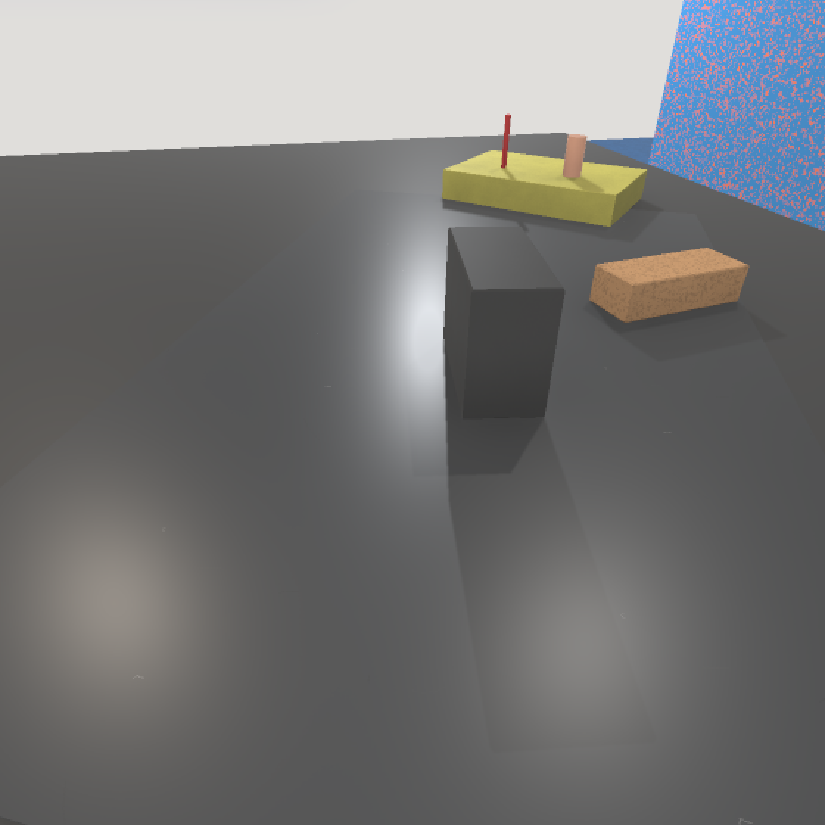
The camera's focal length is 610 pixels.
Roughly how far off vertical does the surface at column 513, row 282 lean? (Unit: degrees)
89 deg
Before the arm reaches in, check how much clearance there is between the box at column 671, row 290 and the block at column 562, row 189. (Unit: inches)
4.7 inches
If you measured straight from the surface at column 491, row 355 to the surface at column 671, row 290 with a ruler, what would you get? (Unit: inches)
6.3 inches
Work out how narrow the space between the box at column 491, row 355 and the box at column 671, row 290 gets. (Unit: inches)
2.8 inches
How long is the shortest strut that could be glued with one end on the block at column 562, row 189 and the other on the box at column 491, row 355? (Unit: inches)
8.9 inches
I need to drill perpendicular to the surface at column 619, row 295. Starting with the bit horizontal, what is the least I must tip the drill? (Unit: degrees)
0 deg
